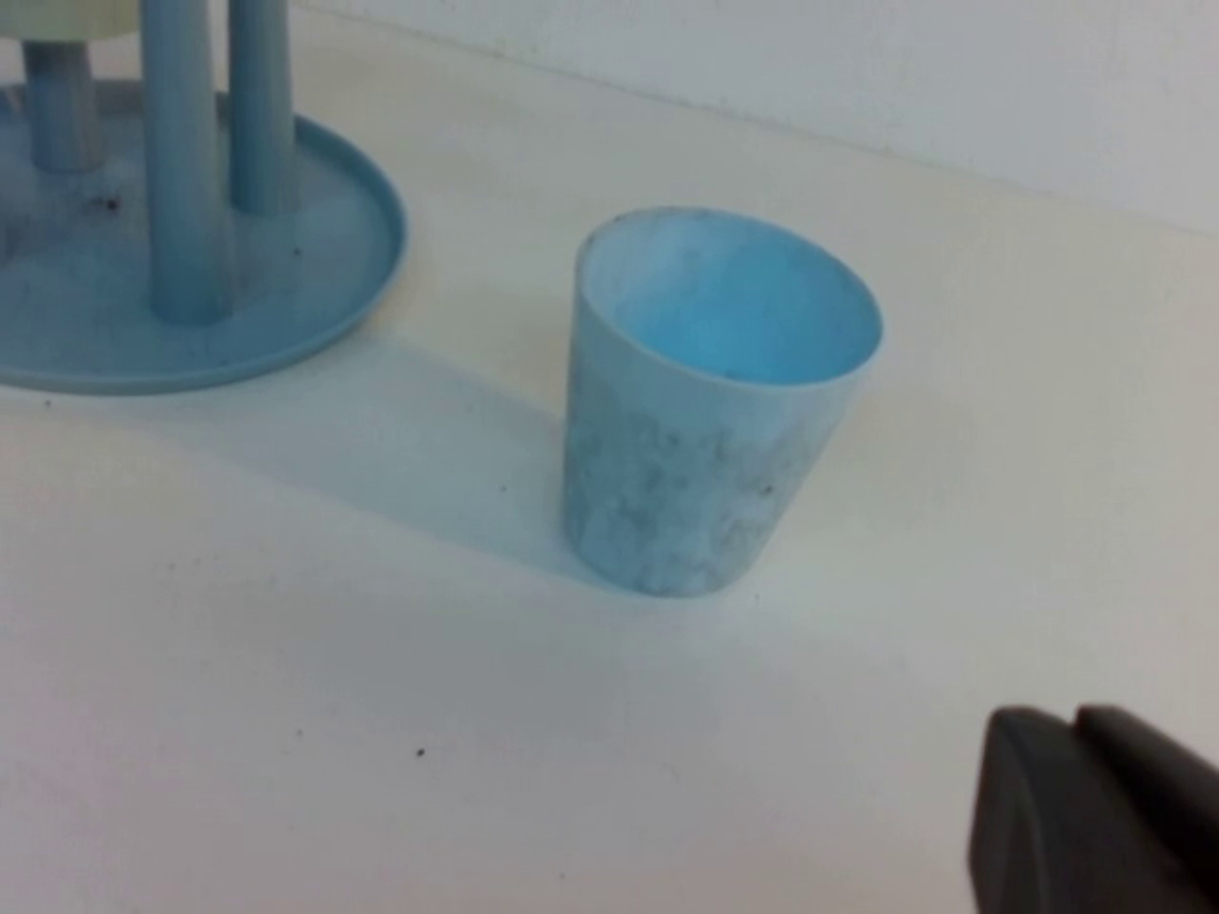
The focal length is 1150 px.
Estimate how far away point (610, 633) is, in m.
0.318
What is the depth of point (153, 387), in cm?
35.0
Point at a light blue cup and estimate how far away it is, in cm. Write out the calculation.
Location: (726, 337)
Edge pixels: (706, 591), (736, 215)
Size in the image = sqrt((736 - 706)^2 + (591 - 215)^2) = 377 px
Actual size ≈ 10.5 cm
Distance = focal length * actual size / size in the image = 1150 * 10.5 / 377 = 32.0 cm
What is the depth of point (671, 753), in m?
0.294
